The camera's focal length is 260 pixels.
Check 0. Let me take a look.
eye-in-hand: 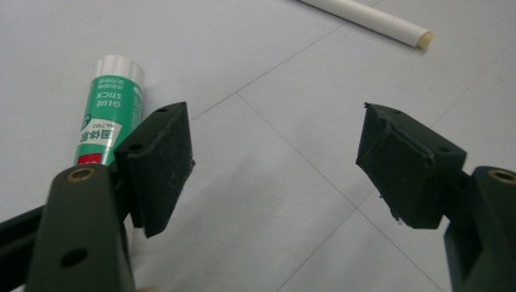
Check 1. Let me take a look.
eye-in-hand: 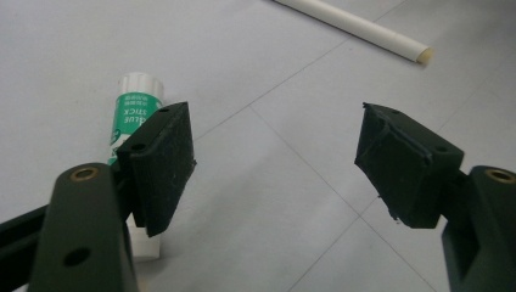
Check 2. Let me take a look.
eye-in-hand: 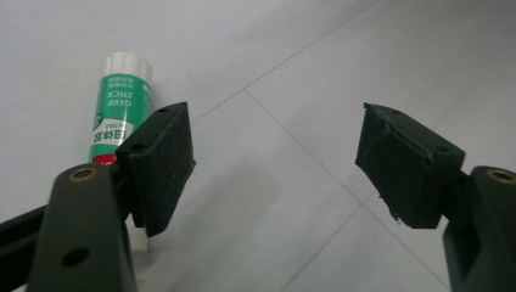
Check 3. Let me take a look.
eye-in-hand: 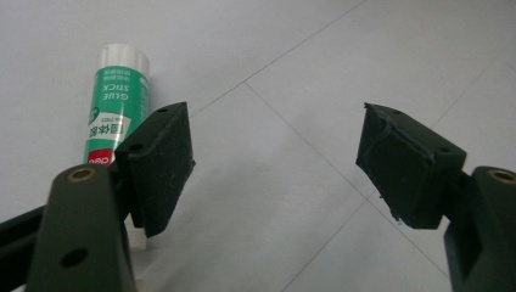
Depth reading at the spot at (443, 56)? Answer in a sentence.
The image puts the spot at (443, 56) at a depth of 6.8 in.
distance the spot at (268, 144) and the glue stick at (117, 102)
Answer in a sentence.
The spot at (268, 144) and the glue stick at (117, 102) are 2.9 in apart.
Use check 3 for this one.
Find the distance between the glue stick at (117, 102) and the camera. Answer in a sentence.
The glue stick at (117, 102) has a depth from the camera of 4.5 in.
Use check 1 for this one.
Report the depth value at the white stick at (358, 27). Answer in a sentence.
The distance between the lens and the white stick at (358, 27) is 7.8 in.
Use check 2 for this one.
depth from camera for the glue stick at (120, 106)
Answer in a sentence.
The glue stick at (120, 106) sits 4.7 in from the camera.
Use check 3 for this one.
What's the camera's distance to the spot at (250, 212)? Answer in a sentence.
Looking through the camera, the spot at (250, 212) is about 4.8 in away.
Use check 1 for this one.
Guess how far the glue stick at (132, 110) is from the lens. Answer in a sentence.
The glue stick at (132, 110) is at a depth of 5.2 in.
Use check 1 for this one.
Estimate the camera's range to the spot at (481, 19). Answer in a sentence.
The spot at (481, 19) sits 8.9 in from the camera.
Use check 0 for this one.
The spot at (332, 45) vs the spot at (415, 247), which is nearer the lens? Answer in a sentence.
Of the spot at (415, 247) and the spot at (332, 45), the one nearer the lens is the spot at (415, 247).
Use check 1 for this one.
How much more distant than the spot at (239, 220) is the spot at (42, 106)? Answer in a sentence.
The spot at (42, 106) sits deeper in the scene than the spot at (239, 220), by 0.9 in.
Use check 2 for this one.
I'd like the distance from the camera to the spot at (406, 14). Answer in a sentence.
The spot at (406, 14) sits 7.7 in from the camera.
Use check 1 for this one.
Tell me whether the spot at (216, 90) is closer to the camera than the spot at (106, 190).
No.
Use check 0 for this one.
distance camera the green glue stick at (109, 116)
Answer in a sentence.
Seen from the camera, the green glue stick at (109, 116) lies at a depth of 4.6 in.
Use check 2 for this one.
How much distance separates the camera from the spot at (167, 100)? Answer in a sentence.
The estimated depth of the spot at (167, 100) from the camera is 5.9 in.
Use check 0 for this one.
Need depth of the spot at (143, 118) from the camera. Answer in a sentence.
In camera coordinates, the spot at (143, 118) has a depth of 5.7 in.
